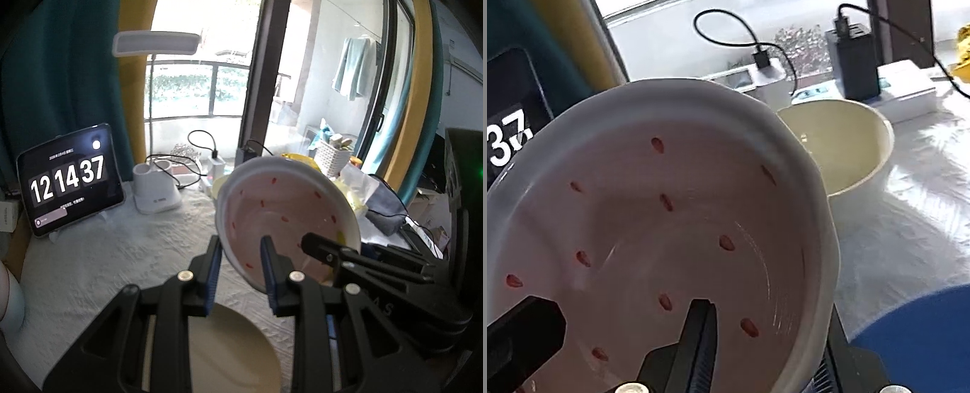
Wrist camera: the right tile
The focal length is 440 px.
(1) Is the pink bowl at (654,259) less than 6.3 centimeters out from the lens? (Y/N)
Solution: N
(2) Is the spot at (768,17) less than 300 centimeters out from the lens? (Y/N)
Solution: Y
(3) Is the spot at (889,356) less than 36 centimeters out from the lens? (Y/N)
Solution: Y
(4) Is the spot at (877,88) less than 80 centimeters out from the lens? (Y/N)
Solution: Y
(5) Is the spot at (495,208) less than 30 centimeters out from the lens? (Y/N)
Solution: Y
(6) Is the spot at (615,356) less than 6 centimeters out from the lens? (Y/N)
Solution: N
